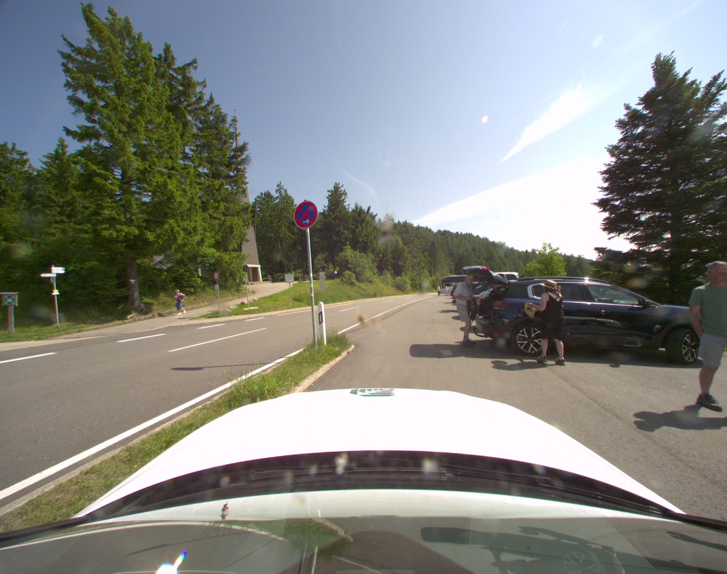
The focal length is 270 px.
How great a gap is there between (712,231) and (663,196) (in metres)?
2.05

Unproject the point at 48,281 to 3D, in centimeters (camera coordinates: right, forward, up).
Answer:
(-1897, 1613, 25)

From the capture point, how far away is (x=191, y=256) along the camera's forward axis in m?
22.4

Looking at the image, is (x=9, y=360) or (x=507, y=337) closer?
(x=507, y=337)

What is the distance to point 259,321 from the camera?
1402 cm

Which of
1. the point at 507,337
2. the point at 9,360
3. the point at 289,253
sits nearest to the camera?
the point at 507,337

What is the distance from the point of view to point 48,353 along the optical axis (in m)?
7.31

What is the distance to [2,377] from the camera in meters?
5.03

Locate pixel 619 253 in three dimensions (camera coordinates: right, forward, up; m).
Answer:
(11.50, 12.46, 1.43)

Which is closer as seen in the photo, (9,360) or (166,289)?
(9,360)

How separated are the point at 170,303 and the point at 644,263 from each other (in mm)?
28290

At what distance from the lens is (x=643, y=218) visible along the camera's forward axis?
48.0 ft

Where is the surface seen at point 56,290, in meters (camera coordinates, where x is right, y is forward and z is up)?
(-19.01, 16.57, -0.29)

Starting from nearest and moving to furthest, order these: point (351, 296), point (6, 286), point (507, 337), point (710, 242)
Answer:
point (507, 337), point (710, 242), point (6, 286), point (351, 296)

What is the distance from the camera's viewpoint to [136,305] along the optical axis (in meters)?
17.6

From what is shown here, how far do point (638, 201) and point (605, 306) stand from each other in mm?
10353

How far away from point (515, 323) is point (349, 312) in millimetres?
11383

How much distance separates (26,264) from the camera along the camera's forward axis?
17263mm

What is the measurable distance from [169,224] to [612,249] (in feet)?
77.3

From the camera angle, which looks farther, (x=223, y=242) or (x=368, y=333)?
(x=223, y=242)

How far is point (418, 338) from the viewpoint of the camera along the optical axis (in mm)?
7635

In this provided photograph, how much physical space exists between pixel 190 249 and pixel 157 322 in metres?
5.98

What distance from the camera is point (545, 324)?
520 cm
